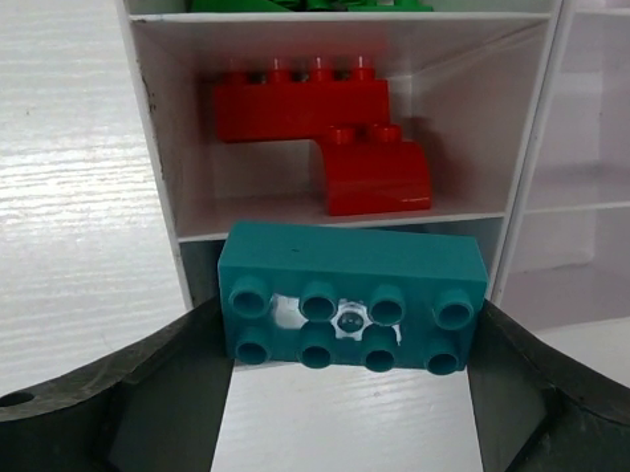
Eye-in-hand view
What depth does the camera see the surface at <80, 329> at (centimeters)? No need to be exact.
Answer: 23 centimeters
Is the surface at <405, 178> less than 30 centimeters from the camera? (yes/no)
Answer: Yes
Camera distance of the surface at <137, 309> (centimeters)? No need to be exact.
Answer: 23 centimeters
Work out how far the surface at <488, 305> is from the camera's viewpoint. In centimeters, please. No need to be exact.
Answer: 13 centimeters
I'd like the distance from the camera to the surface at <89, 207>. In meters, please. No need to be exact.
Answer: 0.22 meters
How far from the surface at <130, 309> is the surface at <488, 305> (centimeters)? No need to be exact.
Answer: 16 centimeters
